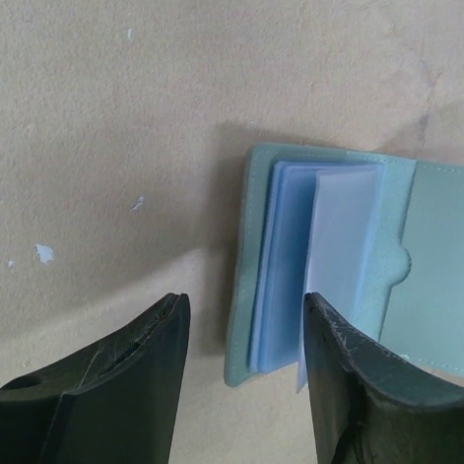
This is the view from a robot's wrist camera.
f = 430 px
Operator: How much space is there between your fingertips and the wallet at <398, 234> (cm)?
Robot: 9
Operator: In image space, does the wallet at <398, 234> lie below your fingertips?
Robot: no
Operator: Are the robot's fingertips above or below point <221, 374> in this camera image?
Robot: above
